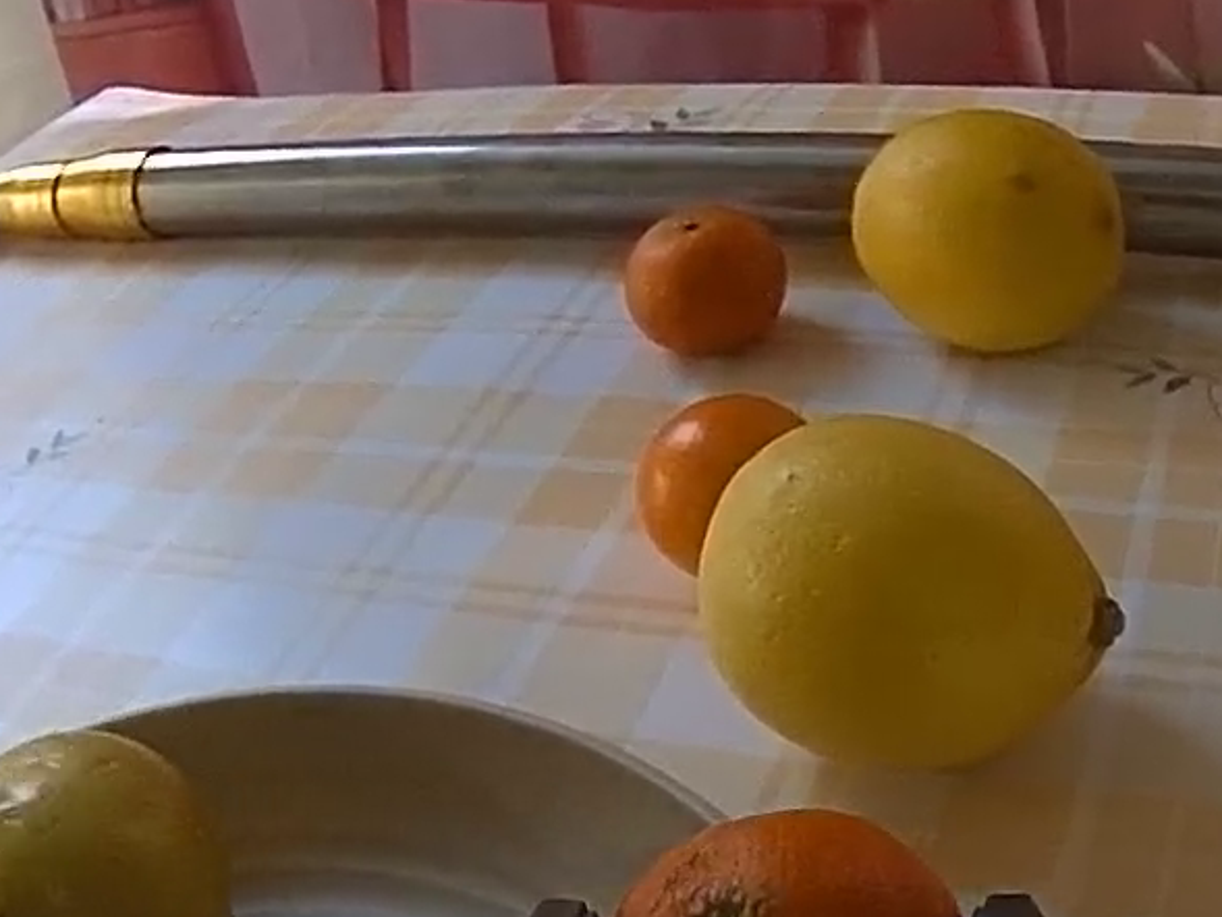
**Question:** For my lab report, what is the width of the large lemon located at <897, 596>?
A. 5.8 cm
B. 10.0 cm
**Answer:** A

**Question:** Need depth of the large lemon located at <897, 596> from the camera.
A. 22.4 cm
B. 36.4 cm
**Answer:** A

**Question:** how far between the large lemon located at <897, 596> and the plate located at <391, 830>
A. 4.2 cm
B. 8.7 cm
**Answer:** B

